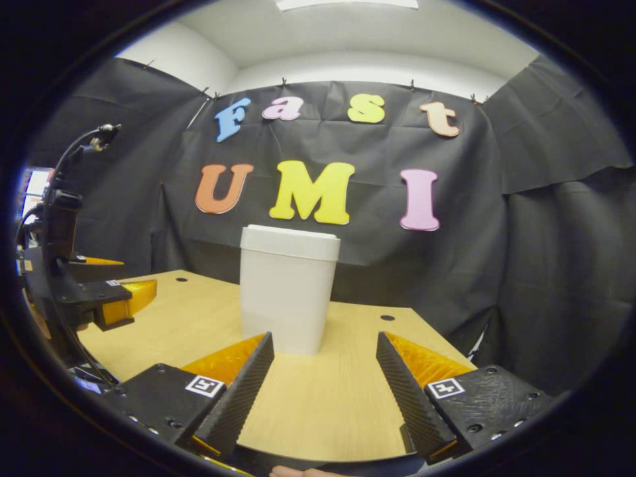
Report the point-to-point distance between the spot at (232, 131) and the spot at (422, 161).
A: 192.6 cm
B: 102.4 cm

B

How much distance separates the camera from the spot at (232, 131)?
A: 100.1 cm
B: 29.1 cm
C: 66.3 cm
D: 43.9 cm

A

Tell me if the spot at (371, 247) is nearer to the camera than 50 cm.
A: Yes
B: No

B

